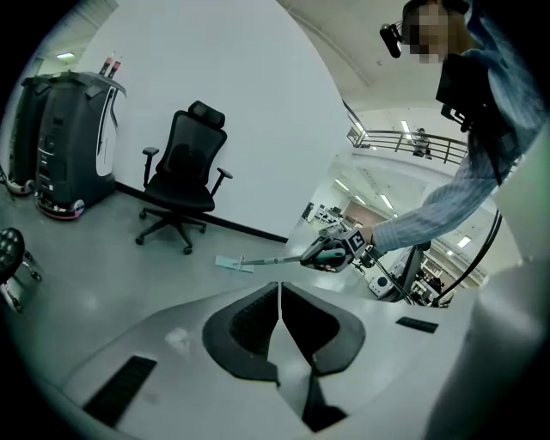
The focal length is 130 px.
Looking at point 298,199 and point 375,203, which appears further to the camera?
point 375,203

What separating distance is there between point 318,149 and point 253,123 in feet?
2.805

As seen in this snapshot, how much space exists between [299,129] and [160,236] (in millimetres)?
1773

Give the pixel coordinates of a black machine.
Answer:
(69, 128)

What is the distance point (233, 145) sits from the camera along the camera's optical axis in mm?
1184

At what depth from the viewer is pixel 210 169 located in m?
1.223

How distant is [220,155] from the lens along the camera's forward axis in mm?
1188

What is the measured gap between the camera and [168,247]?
850 millimetres

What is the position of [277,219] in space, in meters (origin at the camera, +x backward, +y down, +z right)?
(-1.809, -0.012, -0.011)

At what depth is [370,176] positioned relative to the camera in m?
3.739

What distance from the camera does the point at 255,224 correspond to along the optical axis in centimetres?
173.0

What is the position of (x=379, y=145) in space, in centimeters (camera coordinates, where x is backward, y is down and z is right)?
(-263.4, -198.0, 267.8)

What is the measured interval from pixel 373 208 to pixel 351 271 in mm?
4036

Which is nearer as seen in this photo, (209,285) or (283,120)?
(209,285)

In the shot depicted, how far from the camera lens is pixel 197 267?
872mm

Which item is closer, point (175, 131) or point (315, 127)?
point (175, 131)

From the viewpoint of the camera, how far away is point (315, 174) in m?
1.674

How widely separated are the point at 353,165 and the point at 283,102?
3108 mm
